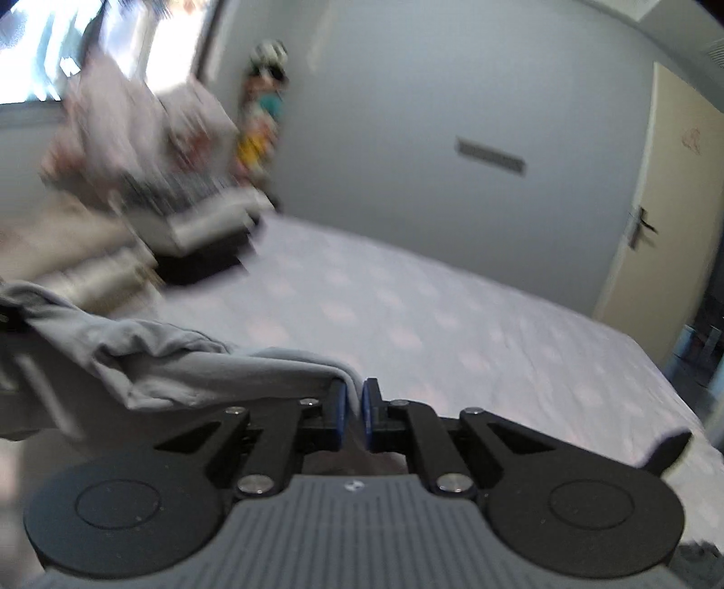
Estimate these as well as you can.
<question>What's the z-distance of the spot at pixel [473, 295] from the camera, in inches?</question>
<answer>41</answer>
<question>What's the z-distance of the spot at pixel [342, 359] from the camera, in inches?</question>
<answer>23</answer>
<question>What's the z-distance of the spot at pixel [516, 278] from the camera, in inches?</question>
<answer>73</answer>
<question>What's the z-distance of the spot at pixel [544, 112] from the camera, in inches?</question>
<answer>60</answer>
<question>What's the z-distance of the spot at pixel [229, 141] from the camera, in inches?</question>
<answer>76</answer>
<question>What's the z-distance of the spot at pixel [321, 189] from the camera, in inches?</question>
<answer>84</answer>
